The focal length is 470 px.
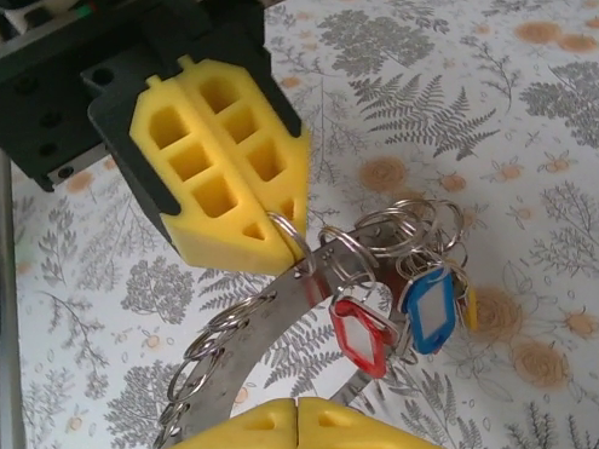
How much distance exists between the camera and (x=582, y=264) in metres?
0.309

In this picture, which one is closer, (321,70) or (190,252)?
(190,252)

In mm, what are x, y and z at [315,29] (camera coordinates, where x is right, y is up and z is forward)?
(19, 232, 572)

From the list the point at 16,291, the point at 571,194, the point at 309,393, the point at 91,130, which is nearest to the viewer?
the point at 91,130

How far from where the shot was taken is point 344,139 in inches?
17.12

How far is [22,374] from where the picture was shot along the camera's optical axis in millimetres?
340

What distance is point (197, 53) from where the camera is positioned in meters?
0.139

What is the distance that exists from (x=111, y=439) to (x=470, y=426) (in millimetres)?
221

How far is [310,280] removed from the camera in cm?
14.4

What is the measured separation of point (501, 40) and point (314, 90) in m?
0.194

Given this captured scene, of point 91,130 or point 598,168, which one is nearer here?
point 91,130

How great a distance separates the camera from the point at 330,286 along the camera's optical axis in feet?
0.492

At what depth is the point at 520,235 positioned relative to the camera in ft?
1.092

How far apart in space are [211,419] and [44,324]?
28.5 centimetres

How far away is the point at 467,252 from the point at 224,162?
24.5cm

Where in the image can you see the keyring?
(264,316)

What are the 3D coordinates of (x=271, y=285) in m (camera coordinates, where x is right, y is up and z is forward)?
(-0.008, -0.018, 0.139)

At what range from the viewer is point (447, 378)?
0.279 meters
